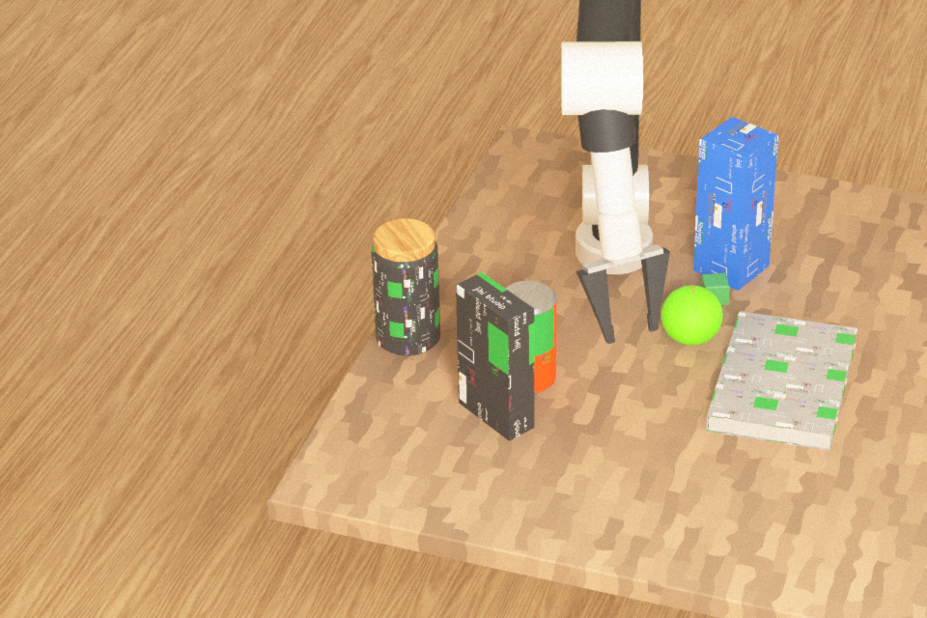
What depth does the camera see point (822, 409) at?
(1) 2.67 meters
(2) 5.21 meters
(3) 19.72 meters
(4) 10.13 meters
(1)
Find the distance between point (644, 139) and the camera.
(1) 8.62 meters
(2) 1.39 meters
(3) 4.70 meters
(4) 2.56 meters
(3)
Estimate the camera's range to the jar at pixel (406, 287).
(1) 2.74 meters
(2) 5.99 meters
(1)
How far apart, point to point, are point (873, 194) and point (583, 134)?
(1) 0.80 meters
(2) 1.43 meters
(1)
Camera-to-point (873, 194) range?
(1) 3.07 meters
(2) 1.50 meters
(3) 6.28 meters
(1)
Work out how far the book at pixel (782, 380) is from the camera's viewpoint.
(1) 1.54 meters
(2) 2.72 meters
(2)
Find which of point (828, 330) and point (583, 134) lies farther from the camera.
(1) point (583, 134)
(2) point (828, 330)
(2)
